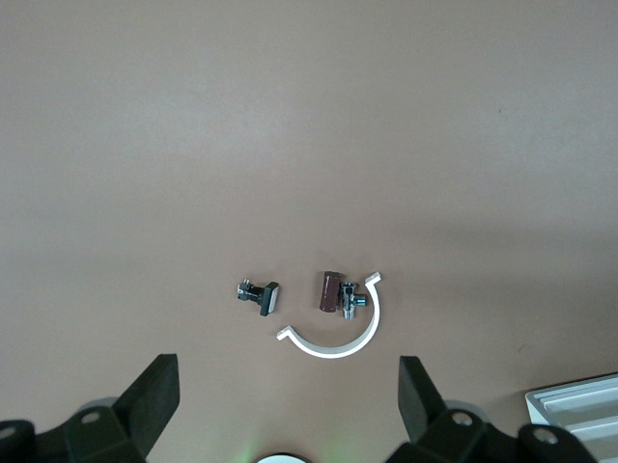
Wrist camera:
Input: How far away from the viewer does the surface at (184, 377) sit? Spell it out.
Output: Sixty-seven centimetres
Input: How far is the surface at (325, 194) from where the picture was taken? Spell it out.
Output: Fifty-nine centimetres
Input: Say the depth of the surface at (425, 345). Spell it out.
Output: Sixty-three centimetres
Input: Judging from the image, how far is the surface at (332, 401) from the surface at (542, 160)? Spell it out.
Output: Fifty-two centimetres
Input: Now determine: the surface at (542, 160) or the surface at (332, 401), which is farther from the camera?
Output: The surface at (332, 401)
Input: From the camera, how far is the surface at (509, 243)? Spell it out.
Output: Fifty-nine centimetres
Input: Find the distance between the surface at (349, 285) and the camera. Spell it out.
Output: Sixty-one centimetres
